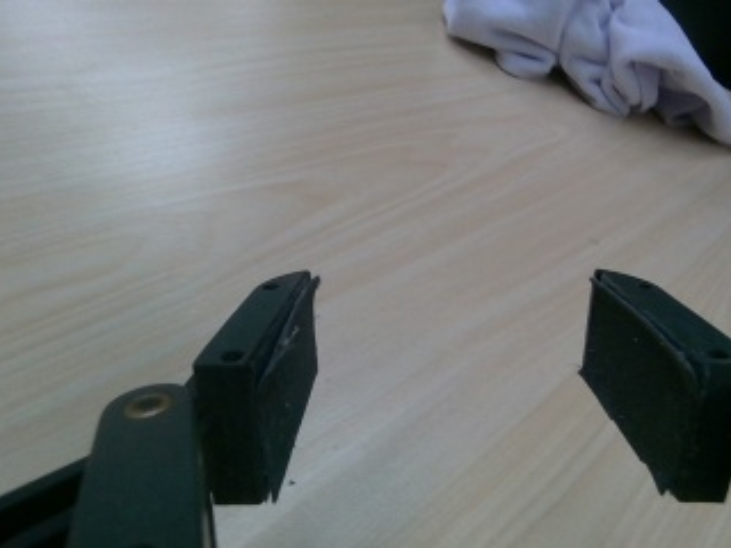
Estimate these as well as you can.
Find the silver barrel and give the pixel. This image doesn't seem to have a silver barrel in it.
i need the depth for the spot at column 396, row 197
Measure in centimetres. 26.0 centimetres
